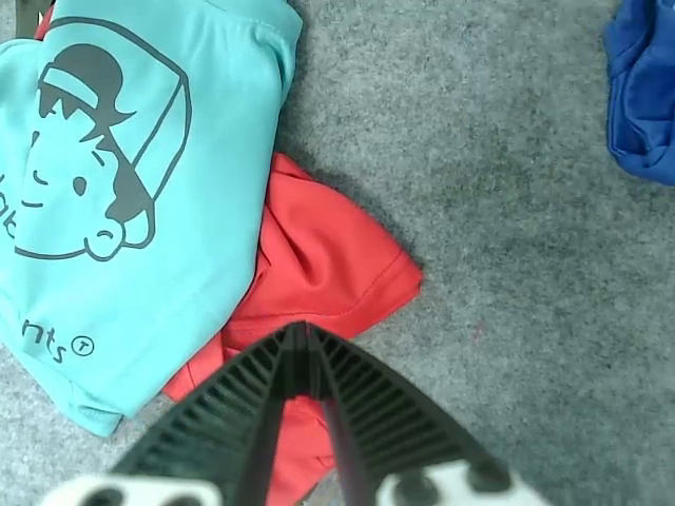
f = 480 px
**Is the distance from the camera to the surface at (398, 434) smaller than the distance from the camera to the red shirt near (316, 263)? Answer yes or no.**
yes

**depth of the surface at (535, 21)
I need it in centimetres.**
It's 26.4 cm away.

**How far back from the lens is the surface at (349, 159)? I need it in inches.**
Its depth is about 10.7 in.

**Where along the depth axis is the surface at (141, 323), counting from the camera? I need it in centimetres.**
Somewhere near 24.2 cm.

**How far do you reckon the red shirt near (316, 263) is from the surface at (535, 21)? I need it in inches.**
I get 7.1 in.

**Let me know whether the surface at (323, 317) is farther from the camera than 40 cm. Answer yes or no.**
no

